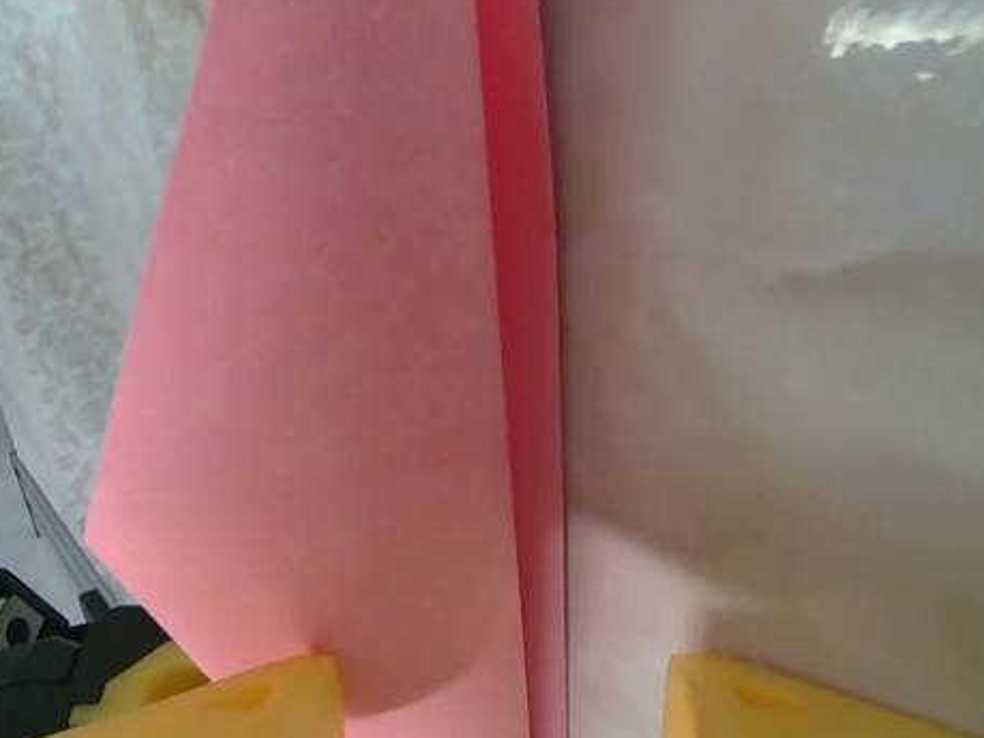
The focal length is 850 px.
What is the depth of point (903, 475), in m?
0.066
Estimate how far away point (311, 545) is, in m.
0.095
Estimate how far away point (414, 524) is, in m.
0.094
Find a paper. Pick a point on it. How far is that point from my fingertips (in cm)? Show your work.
Where the fingertips would meet: at (506, 694), depth: about 9.3 cm
Paper: at (307, 490), depth: about 9.2 cm
Ahead = object depth - fingertip depth = 9.2 - 9.3 = -0.1 cm
Right of the fingertips: about -2.2 cm
Down from the fingertips: about -2.3 cm
Straight-line distance = sqrt(ahead^2 + right^2 + down^2) = sqrt((-0.1)^2 + (-2.2)^2 + (-2.3)^2) = 3.2 cm
